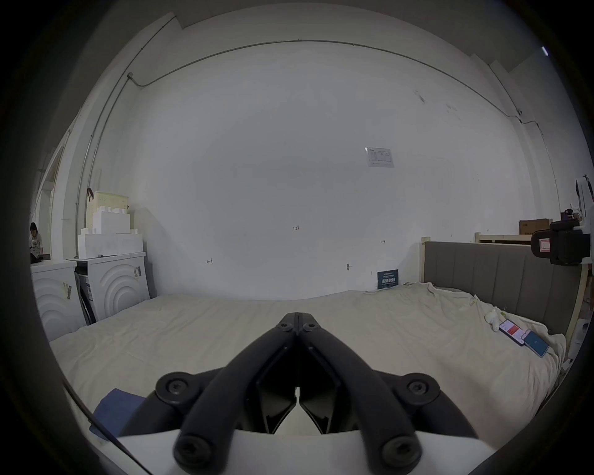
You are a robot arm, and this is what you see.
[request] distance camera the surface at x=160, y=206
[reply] 116.7 centimetres
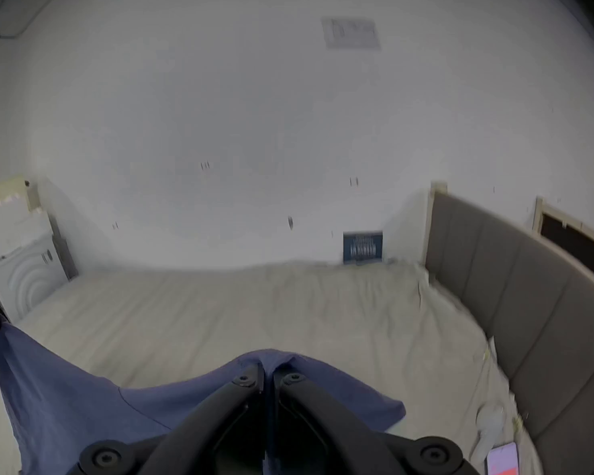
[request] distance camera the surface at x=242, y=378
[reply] 8.1 centimetres
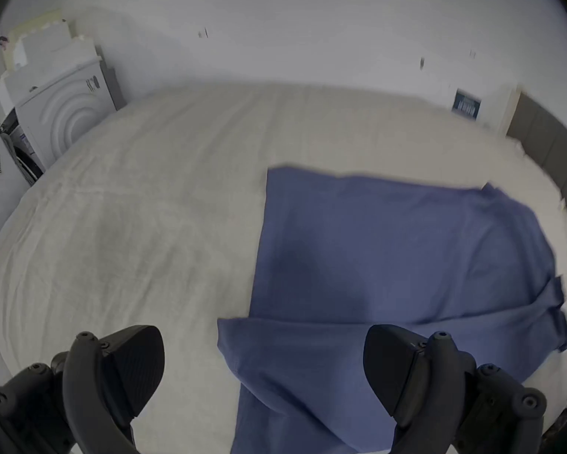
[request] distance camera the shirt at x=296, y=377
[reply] 15.9 centimetres
